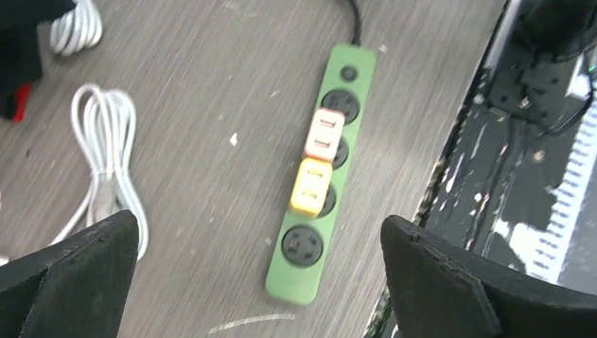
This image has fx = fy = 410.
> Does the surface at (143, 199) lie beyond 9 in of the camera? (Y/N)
Y
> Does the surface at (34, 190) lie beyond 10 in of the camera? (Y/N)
Y
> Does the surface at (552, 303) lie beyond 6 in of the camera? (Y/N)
N
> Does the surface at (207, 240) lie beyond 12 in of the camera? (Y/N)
Y
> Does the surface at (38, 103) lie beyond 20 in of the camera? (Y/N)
N
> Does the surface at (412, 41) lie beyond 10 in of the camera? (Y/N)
Y
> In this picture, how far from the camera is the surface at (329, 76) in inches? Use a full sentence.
The surface at (329, 76) sits 15.6 in from the camera.
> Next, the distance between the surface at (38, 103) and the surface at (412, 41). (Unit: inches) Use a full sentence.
The actual distance between the surface at (38, 103) and the surface at (412, 41) is close to 15.6 in.
